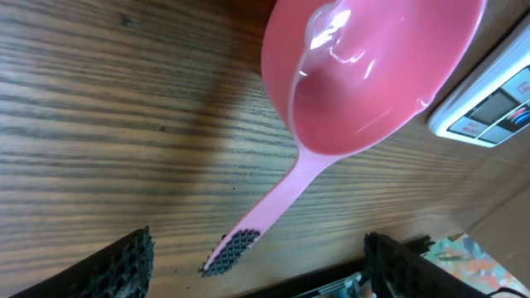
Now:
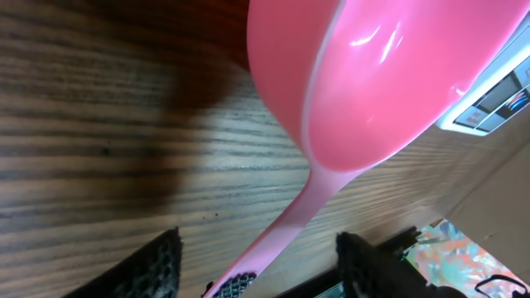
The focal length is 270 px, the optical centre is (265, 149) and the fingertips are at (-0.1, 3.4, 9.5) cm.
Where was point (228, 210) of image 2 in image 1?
[243, 186]
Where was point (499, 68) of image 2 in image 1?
[488, 84]
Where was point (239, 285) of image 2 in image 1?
[246, 239]
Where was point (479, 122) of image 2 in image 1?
[480, 132]
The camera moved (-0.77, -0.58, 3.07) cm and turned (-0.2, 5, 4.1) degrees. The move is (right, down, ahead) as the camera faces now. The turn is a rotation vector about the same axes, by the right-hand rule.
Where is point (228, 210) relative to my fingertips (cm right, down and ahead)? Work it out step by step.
Match in image 1: (243, 186)
Lens distortion: small
Corrected for the turn = (243, 186) rotated by (0.2, -5, -4.1) degrees = (222, 188)
Disparity in y = 188 - 210 = -22 px
Pixels from centre = 188 - 149 = 39 px
Depth = (focal length × move down - pixels from centre × move ahead) / disparity = (270 × (-0.58) - 39 × 3.07) / (-22) = (-156.6 - 119.73) / (-22) = -276.33 / (-22) = 12.6 cm
Right of the camera = (x - centre x) × depth / focal length = (228 - 265) × 12.6 / 270 = -1.7 cm
Down from the camera = (y - centre y) × depth / focal length = (210 - 149) × 12.6 / 270 = 2.8 cm
Offset = (right, down, depth) - fingertips = (-1.7, 2.8, 12.6) - (-0.1, 3.4, 9.5) = (-1.6, -0.6, 3.1) cm
Is that point where the fingertips would close? no
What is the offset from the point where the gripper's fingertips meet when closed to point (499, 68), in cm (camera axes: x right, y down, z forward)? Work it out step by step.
Match in image 1: (488, 84)
Lens distortion: small
Corrected for the turn = (488, 84) rotated by (0.2, -5, -4.1) degrees = (446, 73)
Disparity in x = 446 - 499 = -53 px
Pixels from centre = 446 - 265 = 181 px
Depth = (focal length × move right - pixels from centre × move ahead) / disparity = (270 × (-0.77) - 181 × 3.07) / (-53) = (-207.9 - 555.67) / (-53) = -763.57 / (-53) = 14.4 cm
Right of the camera ≈ 12.7 cm
Down from the camera ≈ -4.4 cm
Offset = (right, down, depth) - fingertips = (12.7, -4.4, 14.4) - (-0.1, 3.4, 9.5) = (12.8, -7.8, 4.9) cm
Is that point where the fingertips would close? no
